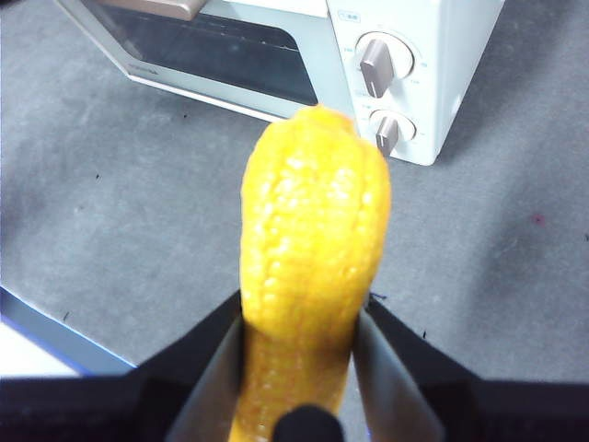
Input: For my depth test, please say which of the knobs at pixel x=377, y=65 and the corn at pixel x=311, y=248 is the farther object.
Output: the knobs
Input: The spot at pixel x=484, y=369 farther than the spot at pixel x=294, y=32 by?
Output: approx. 4.1 centimetres
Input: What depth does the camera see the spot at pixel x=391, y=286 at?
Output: approx. 35.4 centimetres
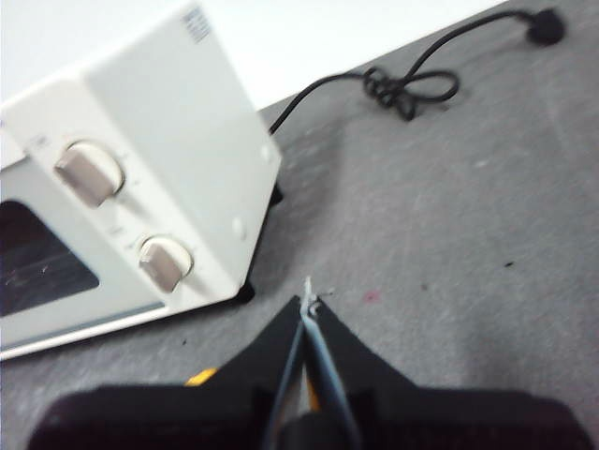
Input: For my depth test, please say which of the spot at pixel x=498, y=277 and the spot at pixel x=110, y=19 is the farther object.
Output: the spot at pixel x=110, y=19
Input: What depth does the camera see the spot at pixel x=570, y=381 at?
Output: approx. 19.6 centimetres
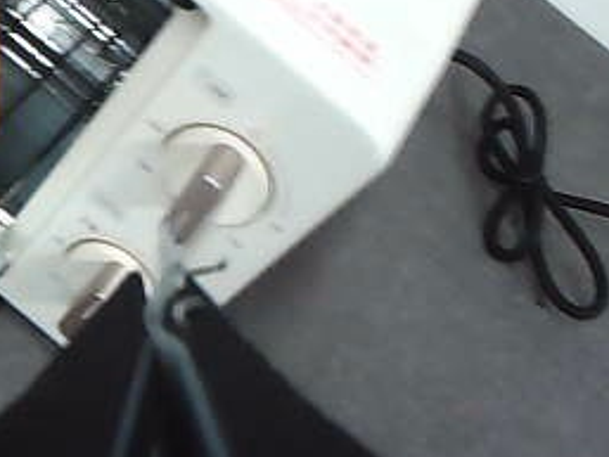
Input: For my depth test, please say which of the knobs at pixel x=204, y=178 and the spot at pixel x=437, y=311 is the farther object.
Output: the spot at pixel x=437, y=311
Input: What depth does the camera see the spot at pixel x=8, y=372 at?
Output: approx. 42.9 centimetres
